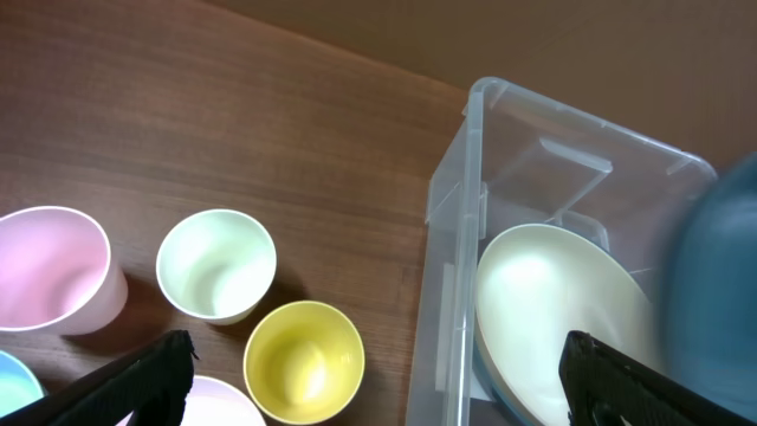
<question>Which half of the picture would contain the part of the light blue bowl @ (21, 391), left or right, after a flip that keeps the left and right edges where they are?</question>
<answer>Left</answer>
<question>If this photo were cropped to just its left half, would most of the container @ (542, 165) survive the crop?</question>
<answer>No</answer>
<question>Would the container @ (542, 165) appear on the left or right if this photo were shown unmirrored?</question>
<answer>Right</answer>
